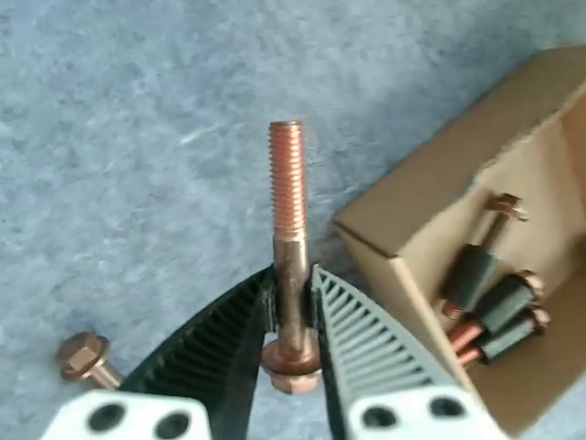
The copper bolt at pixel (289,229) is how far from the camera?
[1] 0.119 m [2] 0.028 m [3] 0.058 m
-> 1
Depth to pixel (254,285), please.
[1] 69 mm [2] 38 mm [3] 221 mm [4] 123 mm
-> 4
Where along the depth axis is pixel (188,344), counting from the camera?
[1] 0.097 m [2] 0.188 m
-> 1
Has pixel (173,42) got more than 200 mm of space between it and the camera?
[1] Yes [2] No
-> 2
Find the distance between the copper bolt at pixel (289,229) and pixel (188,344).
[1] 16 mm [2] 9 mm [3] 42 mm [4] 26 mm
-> 3
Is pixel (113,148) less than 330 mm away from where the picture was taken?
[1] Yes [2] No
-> 1
